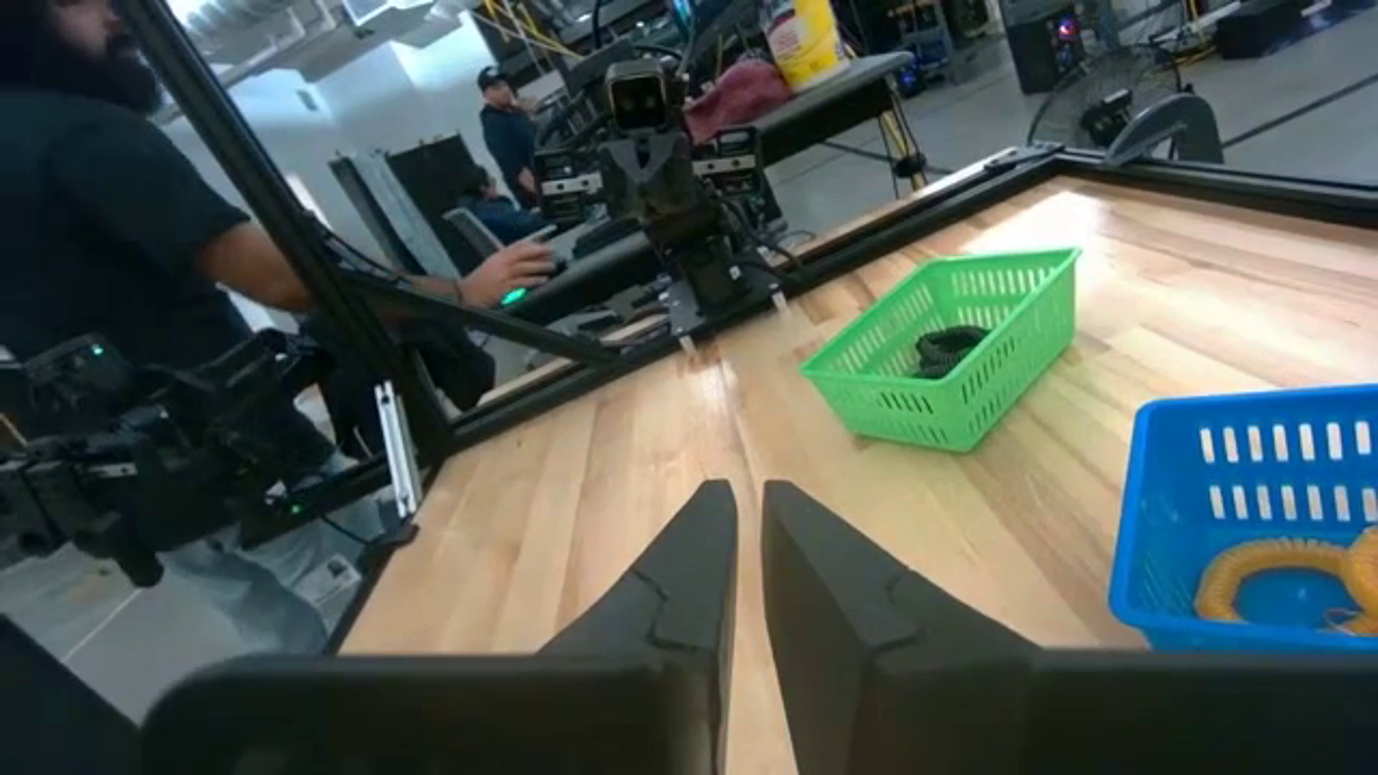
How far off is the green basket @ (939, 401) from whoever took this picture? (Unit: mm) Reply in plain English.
Its depth is about 366mm.
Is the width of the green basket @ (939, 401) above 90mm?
yes
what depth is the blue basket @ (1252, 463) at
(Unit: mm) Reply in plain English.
The blue basket @ (1252, 463) sits about 258mm away.
